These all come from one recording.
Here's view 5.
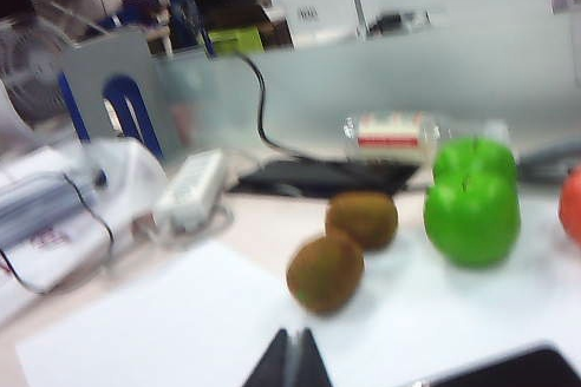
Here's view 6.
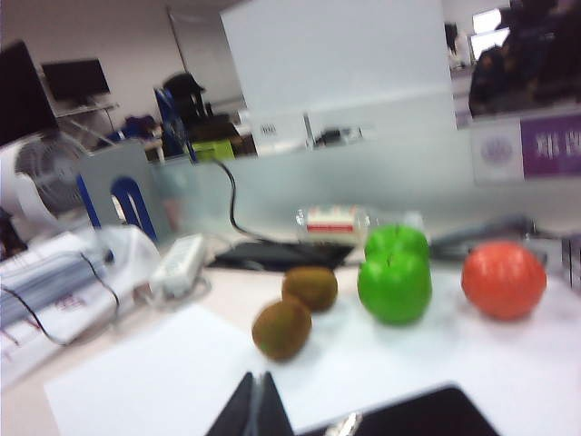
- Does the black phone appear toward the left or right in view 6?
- Right
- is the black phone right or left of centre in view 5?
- Right
